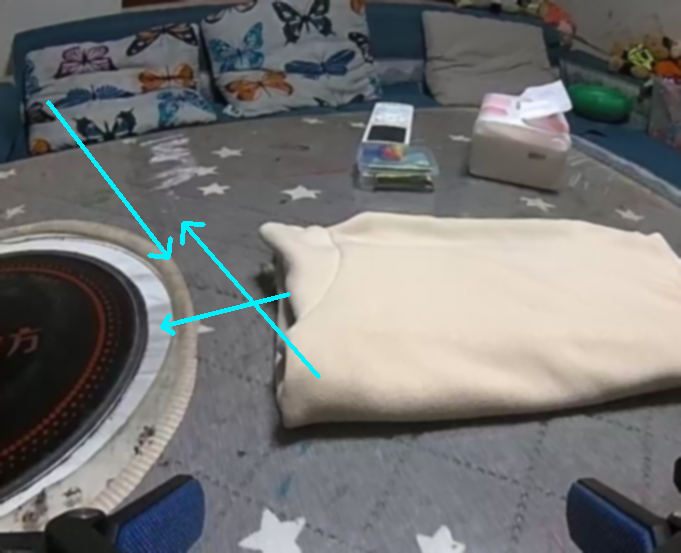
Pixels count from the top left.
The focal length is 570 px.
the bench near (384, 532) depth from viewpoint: 19cm
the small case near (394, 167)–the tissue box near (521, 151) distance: 11cm
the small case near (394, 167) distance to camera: 45cm
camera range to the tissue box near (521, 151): 46cm
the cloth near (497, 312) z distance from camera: 26cm
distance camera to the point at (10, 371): 26cm
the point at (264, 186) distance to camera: 45cm
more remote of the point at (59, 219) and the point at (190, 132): the point at (190, 132)
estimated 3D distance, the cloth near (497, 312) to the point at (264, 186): 25cm
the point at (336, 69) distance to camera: 195cm
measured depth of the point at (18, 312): 30cm
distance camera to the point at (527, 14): 235cm
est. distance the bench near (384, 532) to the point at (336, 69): 195cm
